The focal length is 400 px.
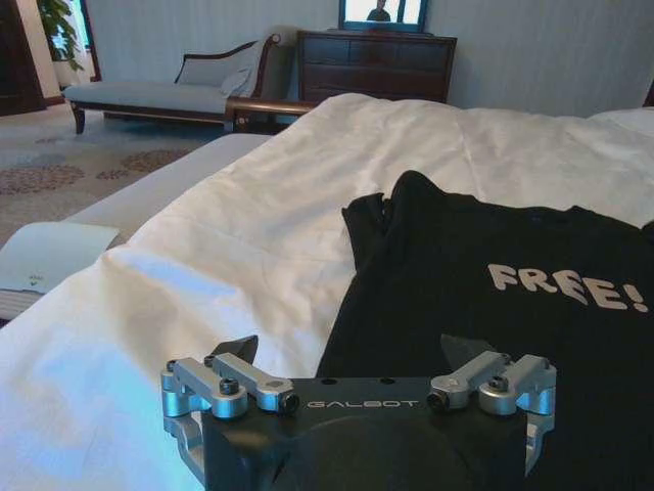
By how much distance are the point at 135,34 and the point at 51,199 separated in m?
2.291

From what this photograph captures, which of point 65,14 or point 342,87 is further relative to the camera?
point 65,14

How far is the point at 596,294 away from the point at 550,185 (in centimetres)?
37.5

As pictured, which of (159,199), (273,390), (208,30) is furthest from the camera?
(208,30)

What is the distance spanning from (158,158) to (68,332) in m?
2.922

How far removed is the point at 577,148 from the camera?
1045 millimetres

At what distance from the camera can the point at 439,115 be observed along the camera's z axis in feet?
4.361

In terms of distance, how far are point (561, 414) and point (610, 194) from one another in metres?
0.591

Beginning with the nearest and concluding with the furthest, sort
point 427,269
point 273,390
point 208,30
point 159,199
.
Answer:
point 273,390, point 427,269, point 159,199, point 208,30

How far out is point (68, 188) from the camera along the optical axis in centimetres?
235.4

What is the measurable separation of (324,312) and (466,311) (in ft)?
0.484

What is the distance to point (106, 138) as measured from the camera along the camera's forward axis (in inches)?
132.24

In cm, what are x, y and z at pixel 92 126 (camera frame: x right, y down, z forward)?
(-217.6, -114.7, 368.7)

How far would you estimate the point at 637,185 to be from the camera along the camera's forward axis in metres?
0.800

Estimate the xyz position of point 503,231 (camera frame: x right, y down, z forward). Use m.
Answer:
(0.247, -0.027, 0.569)

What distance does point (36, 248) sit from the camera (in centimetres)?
70.8

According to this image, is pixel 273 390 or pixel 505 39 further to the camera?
pixel 505 39

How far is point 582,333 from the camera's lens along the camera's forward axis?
0.401 m

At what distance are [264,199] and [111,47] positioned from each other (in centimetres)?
418.2

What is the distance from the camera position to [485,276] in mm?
475

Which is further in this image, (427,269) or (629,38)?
(629,38)

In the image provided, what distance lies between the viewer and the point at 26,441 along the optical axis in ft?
0.845

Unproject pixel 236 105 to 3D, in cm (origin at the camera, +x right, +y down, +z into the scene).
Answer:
(-42.1, -66.3, 184.0)
